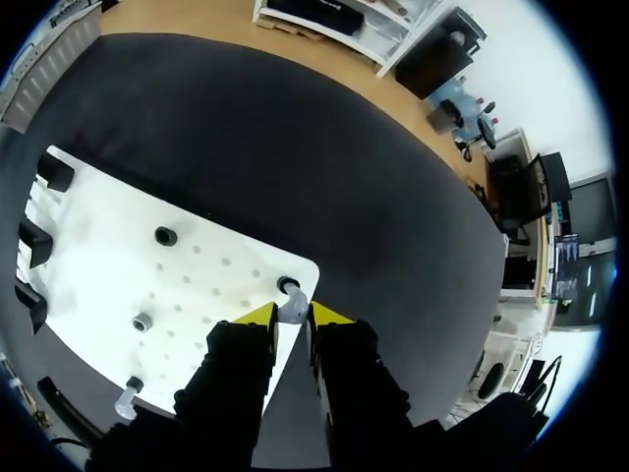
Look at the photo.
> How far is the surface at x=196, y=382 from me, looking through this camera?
56 mm
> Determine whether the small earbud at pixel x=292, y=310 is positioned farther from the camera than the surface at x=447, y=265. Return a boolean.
false
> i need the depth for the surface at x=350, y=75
1159 mm
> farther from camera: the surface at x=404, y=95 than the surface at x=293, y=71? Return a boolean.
true
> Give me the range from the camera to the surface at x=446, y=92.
1212 mm
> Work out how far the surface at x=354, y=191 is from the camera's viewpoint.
158 mm
